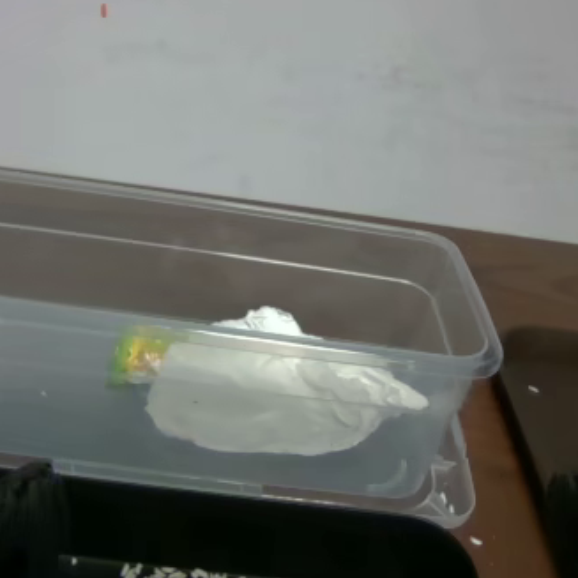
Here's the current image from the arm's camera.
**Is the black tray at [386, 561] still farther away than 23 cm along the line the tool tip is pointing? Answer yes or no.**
No.

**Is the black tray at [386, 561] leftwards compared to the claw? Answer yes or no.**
No.

